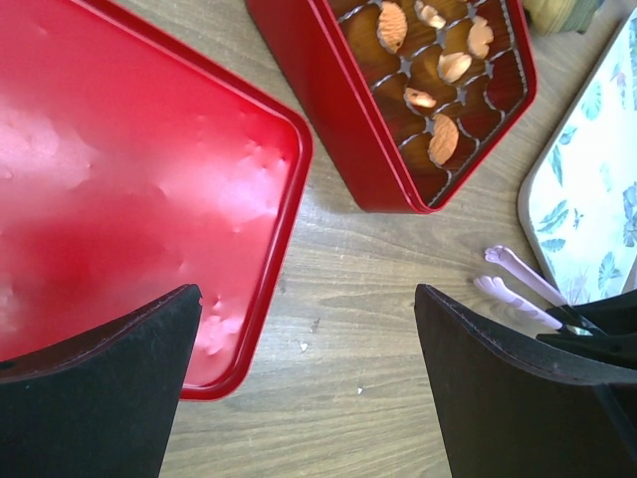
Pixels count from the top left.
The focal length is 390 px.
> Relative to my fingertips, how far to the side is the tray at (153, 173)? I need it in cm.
8.5 centimetres to the left
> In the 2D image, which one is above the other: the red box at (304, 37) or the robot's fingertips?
The red box at (304, 37)
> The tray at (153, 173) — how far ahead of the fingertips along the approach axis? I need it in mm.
84 millimetres
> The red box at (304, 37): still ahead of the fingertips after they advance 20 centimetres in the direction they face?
No
